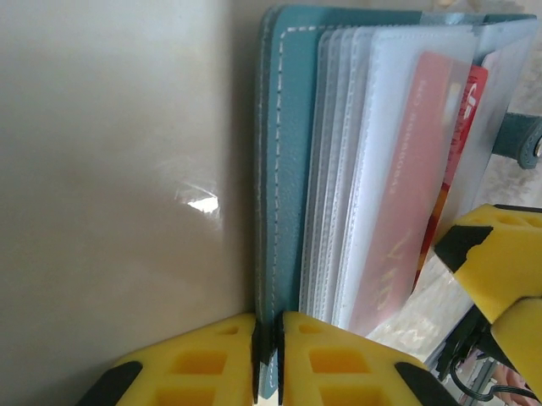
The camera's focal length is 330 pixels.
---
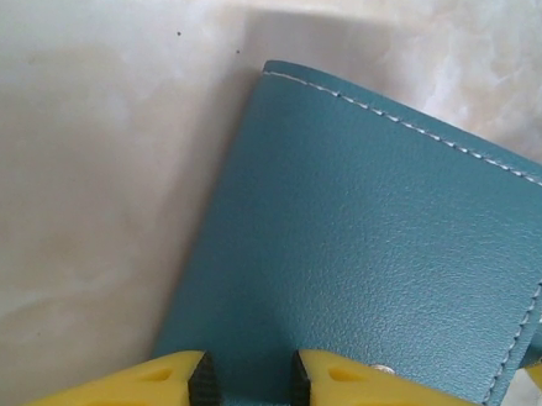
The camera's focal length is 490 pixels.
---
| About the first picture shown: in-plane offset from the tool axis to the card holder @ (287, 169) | Right: 0 inches; up: 2 inches |
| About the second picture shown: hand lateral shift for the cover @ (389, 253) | Right: 1 inch |
